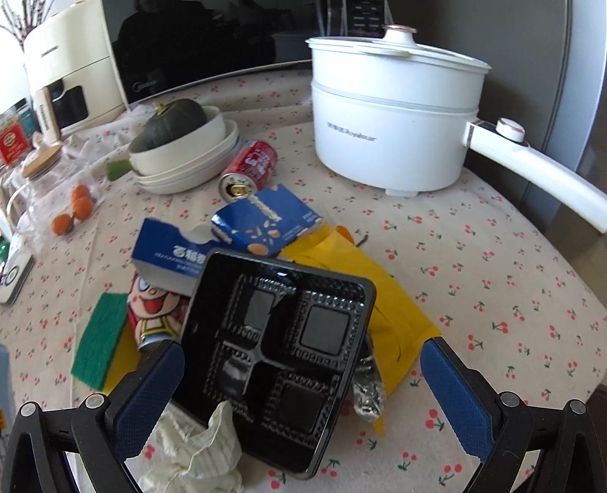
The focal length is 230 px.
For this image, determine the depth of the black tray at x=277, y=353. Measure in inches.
5.8 inches

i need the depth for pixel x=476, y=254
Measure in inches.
9.8 inches

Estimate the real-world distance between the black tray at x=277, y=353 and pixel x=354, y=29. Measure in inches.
18.8 inches

